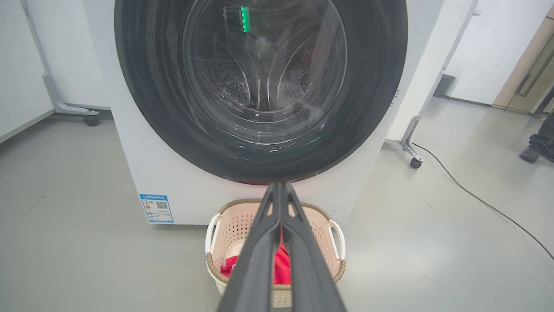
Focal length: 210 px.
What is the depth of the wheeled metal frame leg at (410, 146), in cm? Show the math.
Real size ≈ 22.8 cm
Opposite edges: (408, 125), (413, 167)
Apparent size = √((413 − 408)² + (167 − 125)²) = 42 px
Depth = focal length × real size ÷ apparent size = 210 × 22.8 ÷ 42 = 114.0 cm
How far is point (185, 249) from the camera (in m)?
0.53
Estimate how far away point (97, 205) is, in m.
0.61
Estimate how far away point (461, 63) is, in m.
2.57
